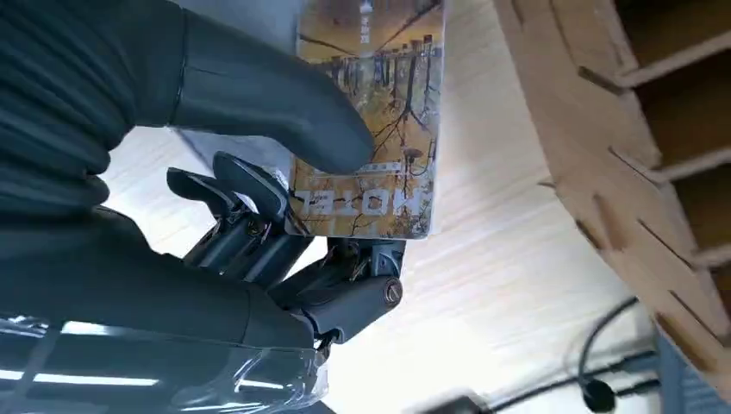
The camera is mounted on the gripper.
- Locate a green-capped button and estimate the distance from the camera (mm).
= no green-capped button visible
- Range to the point at x=590, y=354 (mm)?
= 297
- Can you see the box wall?
= yep
